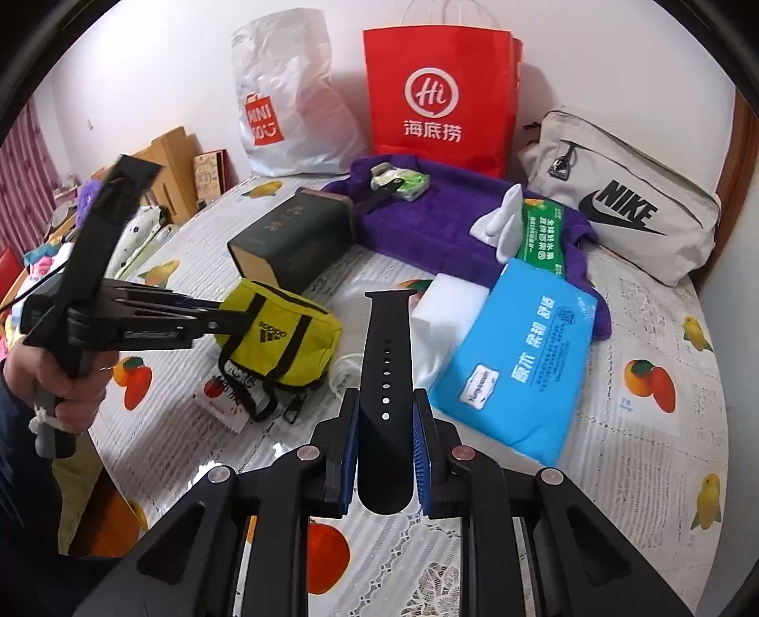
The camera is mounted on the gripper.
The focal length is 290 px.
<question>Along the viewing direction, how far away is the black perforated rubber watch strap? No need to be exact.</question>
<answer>13 cm</answer>
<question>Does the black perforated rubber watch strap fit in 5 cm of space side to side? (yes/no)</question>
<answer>Yes</answer>
